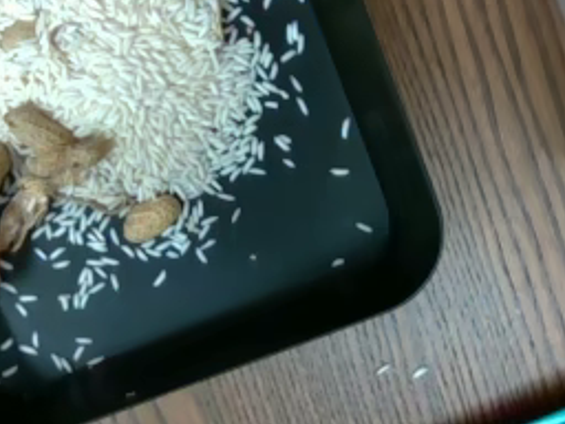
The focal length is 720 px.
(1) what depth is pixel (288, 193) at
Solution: 26.2 centimetres
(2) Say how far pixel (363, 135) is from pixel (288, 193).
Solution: 3.3 centimetres
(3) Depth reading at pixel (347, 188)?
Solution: 26.2 centimetres
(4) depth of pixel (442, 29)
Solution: 26.0 centimetres
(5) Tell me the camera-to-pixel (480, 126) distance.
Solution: 26.4 centimetres
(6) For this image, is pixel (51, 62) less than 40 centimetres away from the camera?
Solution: yes
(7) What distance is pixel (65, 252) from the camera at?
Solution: 26.3 centimetres
